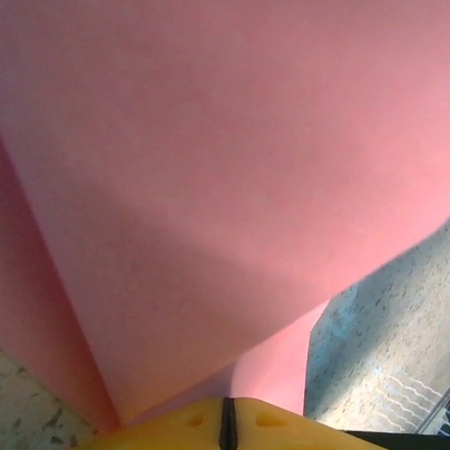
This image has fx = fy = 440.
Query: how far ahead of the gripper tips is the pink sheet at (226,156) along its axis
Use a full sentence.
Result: Moving straight along its axis, the tool tip reaches the level of the pink sheet at (226,156) after 0.4 inches.
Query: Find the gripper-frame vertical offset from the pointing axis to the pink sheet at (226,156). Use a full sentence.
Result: For the arm to point straight at the pink sheet at (226,156), its up/down shift in the tool frame is 2.1 inches up.
